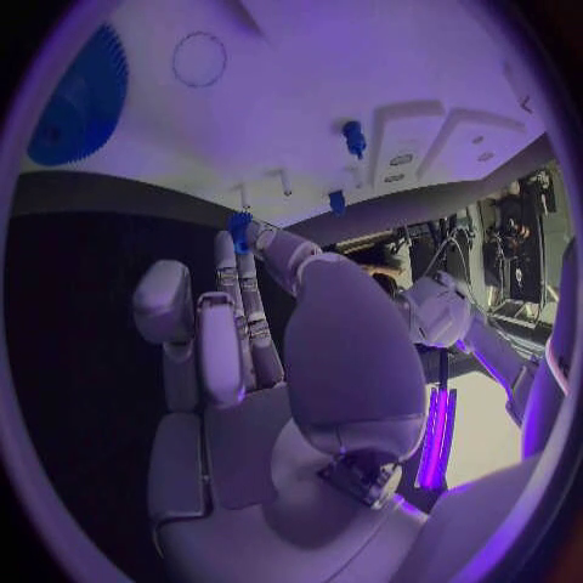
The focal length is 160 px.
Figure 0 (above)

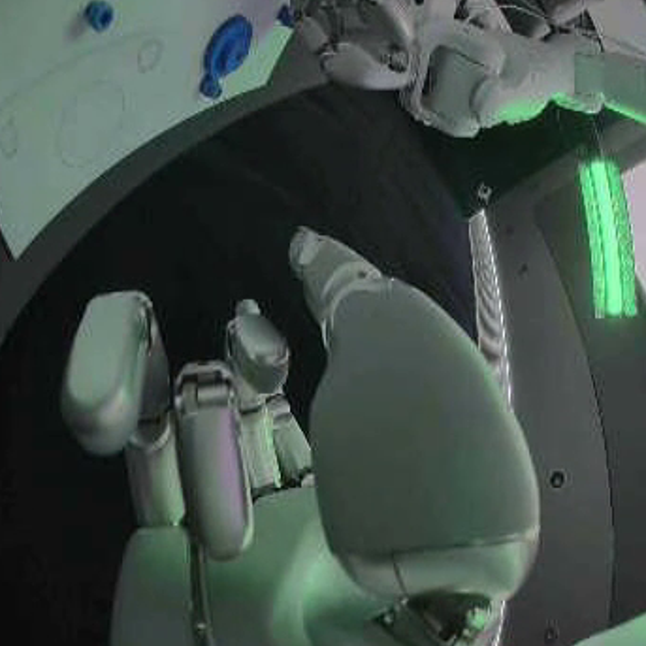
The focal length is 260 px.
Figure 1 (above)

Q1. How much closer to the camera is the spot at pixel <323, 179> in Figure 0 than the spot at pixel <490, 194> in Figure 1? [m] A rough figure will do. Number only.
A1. 2.38

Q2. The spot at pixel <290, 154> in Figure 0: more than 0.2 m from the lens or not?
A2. Nope.

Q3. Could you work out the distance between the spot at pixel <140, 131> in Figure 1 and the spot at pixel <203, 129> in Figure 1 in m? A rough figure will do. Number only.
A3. 0.15

